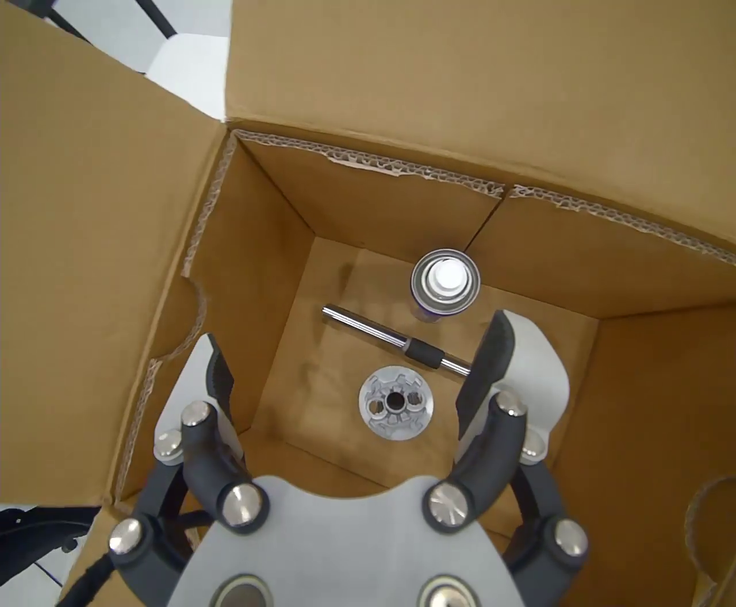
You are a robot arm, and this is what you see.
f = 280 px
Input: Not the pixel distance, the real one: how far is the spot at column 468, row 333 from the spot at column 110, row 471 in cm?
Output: 27.5 cm
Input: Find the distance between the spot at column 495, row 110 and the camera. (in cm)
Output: 11.1 cm
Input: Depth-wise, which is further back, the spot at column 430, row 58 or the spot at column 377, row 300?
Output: The spot at column 377, row 300
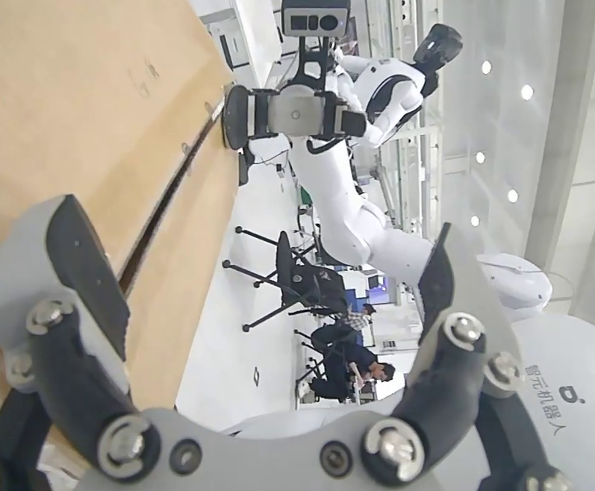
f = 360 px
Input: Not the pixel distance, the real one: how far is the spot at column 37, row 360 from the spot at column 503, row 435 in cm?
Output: 9.3 cm
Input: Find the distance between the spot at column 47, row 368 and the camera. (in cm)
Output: 6.5 cm
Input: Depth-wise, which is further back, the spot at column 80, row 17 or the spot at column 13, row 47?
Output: The spot at column 80, row 17
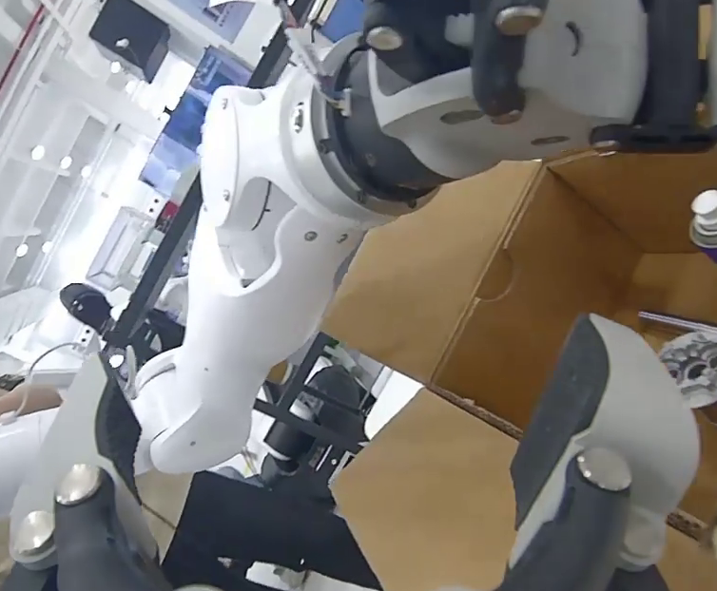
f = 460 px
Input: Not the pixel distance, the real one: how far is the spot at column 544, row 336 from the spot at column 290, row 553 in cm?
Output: 82.2 cm
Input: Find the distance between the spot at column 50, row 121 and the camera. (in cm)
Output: 490.5 cm
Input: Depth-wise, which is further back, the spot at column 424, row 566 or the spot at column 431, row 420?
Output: The spot at column 431, row 420
